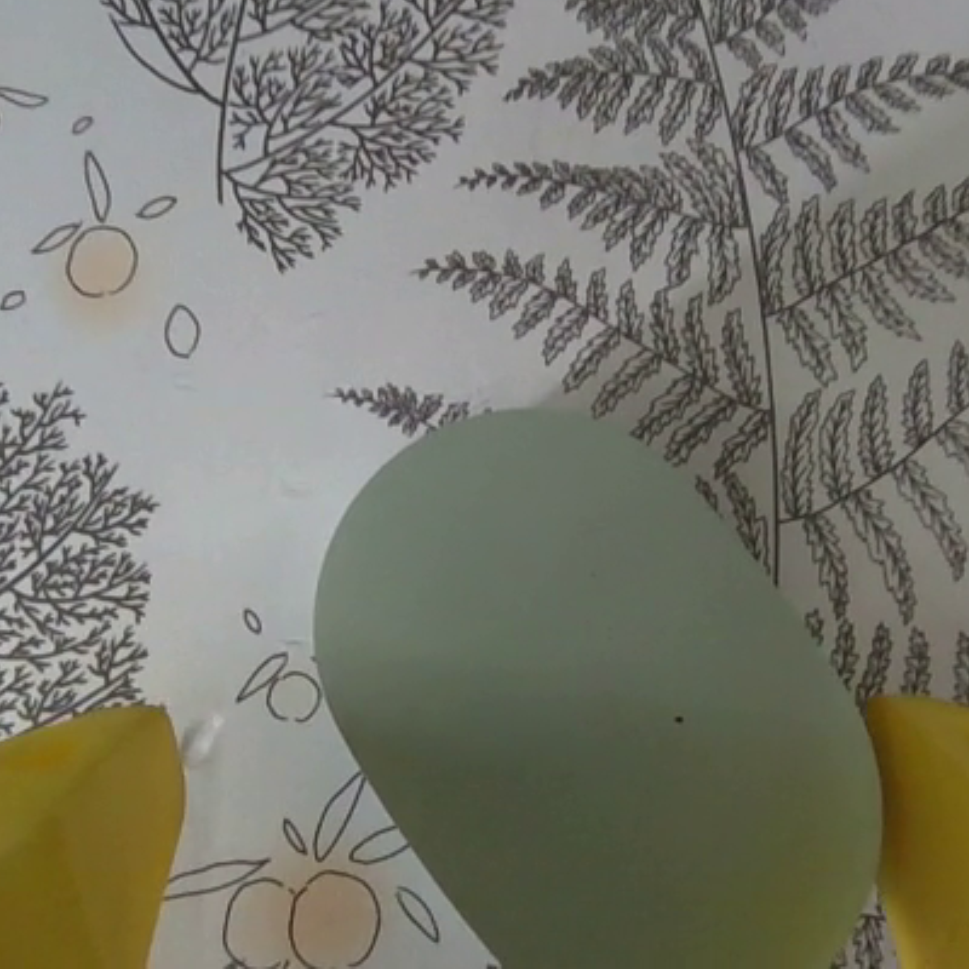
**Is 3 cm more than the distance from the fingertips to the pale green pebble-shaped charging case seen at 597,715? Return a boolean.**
true

